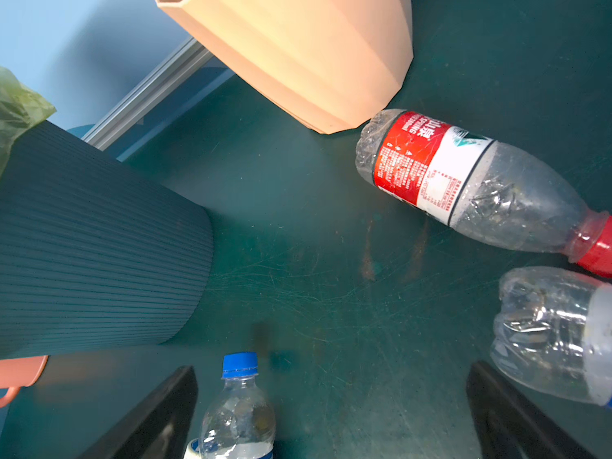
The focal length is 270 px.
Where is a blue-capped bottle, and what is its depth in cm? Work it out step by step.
Location: (239, 421)
Edges: (203, 419), (274, 419)
Apparent size = 274 − 203 = 71 px
Physical size ≈ 5.7 cm
Distance from the camera = focal length × physical size / apparent size = 270 × 5.7 / 71 = 21.7 cm
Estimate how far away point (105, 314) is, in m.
0.27
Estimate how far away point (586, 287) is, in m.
0.14
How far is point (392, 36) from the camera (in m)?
0.24
